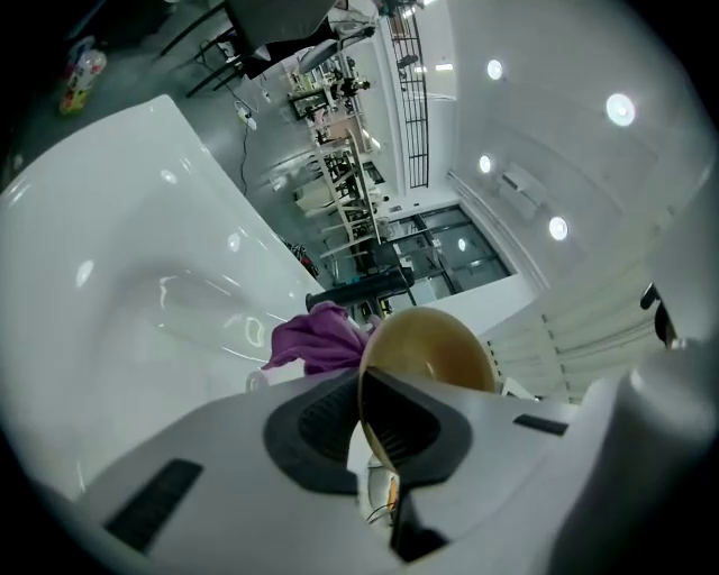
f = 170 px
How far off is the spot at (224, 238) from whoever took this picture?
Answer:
14.0 cm
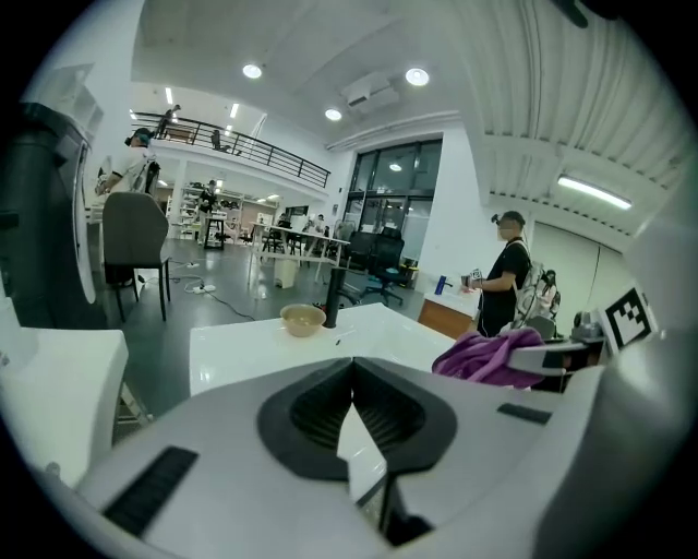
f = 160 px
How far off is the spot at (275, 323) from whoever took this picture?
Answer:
39.2 cm
